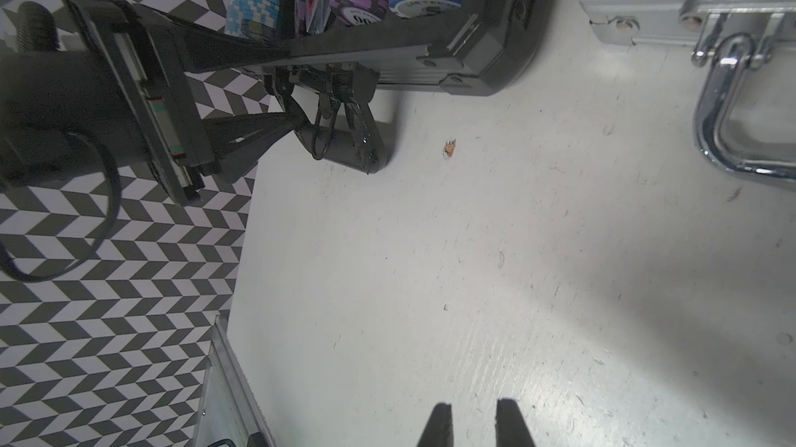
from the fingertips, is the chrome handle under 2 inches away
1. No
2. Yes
1. No
